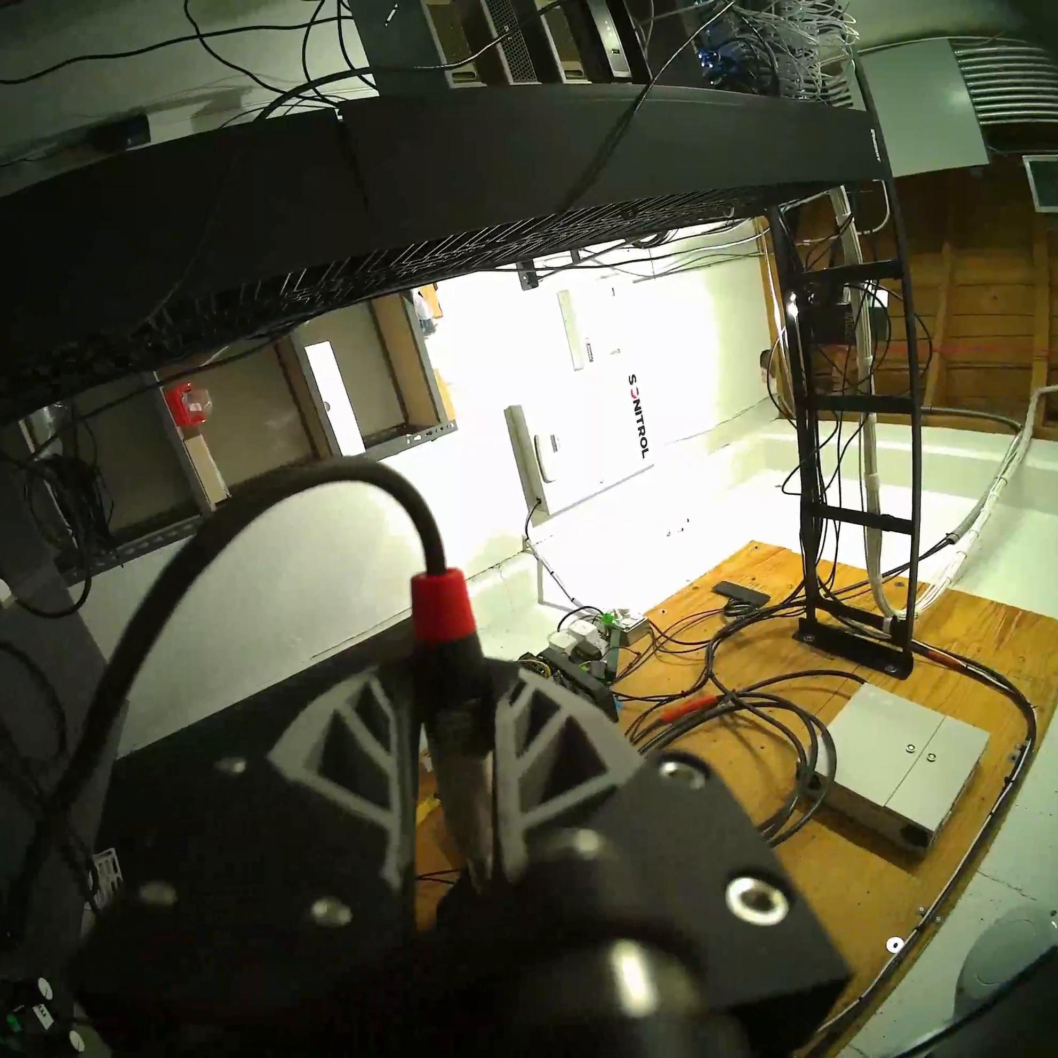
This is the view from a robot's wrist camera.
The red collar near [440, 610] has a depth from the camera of 112 millimeters.
